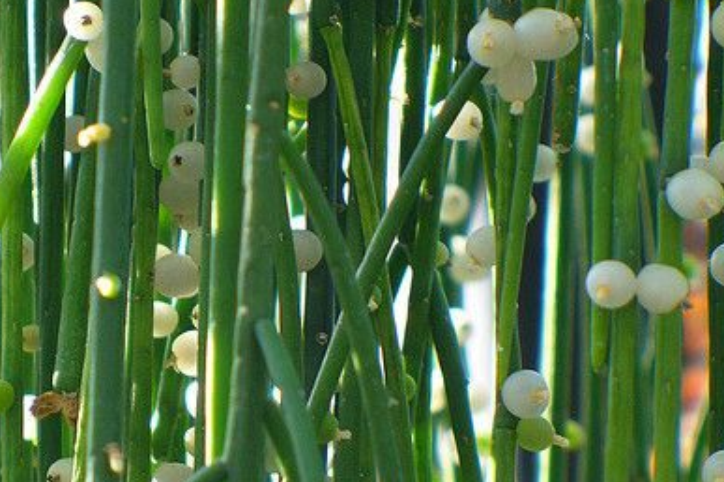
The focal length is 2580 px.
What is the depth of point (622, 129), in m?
0.284
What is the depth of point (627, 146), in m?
0.283
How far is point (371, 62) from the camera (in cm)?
29.2
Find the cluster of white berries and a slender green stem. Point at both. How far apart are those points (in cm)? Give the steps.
Cluster of white berries: pixel (521, 49), depth ≈ 28.0 cm
Slender green stem: pixel (8, 180), depth ≈ 27.6 cm
Gap across the image ≈ 5.7 cm
Depth gap = 28.0 − 27.6 = 0.4 cm
Distance = √(gap across the image² + depth gap²) = √(5.7² + 0.4²) = 5.7 cm
